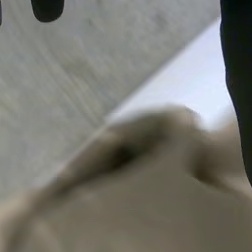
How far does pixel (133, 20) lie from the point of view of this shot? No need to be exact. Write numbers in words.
seven hundred forty-three millimetres
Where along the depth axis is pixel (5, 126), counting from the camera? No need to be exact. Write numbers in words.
six hundred fifty-two millimetres
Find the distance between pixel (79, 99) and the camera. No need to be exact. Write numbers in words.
seven hundred seven millimetres
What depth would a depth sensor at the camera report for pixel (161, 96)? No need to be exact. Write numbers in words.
six hundred sixty-four millimetres
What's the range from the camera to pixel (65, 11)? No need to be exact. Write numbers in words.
six hundred eighty-seven millimetres
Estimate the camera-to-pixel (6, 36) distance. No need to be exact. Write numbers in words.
six hundred forty-six millimetres
